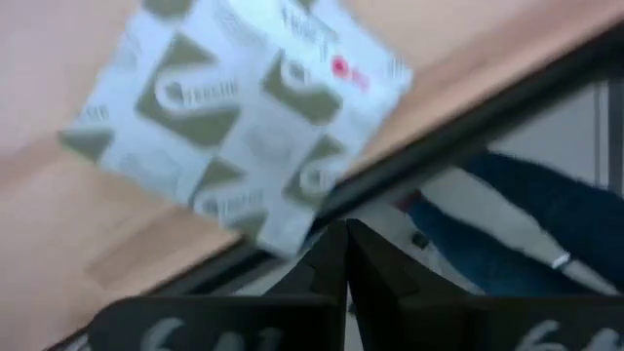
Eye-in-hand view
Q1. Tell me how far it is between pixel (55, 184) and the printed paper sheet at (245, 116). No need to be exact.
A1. about 0.06 metres

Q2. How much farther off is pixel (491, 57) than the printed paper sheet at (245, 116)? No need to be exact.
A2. about 0.02 metres

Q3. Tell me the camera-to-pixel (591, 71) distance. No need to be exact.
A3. about 0.12 metres

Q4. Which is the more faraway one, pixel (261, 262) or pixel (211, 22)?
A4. pixel (261, 262)

